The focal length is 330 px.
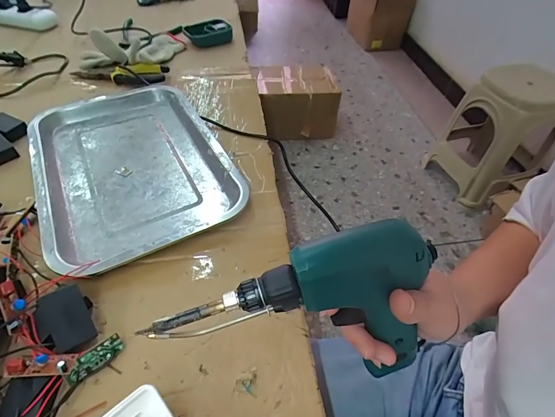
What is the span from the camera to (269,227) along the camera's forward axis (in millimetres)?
367

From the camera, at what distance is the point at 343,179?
165.1cm

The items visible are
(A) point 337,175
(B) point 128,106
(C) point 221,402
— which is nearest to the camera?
(C) point 221,402

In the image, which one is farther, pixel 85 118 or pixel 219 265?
pixel 85 118

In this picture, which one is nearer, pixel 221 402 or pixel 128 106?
pixel 221 402

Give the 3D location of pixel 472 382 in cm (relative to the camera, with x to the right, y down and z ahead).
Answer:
(21.2, 18.8, 36.3)

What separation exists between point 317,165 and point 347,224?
1.302 feet

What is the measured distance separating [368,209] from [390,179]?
0.826 feet

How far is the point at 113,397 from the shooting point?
25.8cm

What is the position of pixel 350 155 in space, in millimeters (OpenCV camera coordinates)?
(394, -285, 1797)

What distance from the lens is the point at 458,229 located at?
4.747 feet

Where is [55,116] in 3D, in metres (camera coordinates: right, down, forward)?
(-0.315, -0.130, 0.474)

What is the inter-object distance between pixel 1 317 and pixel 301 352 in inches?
9.30

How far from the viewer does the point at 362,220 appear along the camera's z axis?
1.488m

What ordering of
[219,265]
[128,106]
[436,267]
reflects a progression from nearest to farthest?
[219,265], [128,106], [436,267]

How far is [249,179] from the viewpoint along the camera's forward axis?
412mm

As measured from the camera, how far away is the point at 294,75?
5.719 feet

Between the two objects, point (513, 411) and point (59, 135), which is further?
point (59, 135)

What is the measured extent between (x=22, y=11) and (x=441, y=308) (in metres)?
0.940

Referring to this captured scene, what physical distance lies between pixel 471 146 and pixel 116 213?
192.5cm

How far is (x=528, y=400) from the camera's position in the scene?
20.5 cm

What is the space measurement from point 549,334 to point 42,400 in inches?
13.54

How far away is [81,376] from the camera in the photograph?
0.846ft
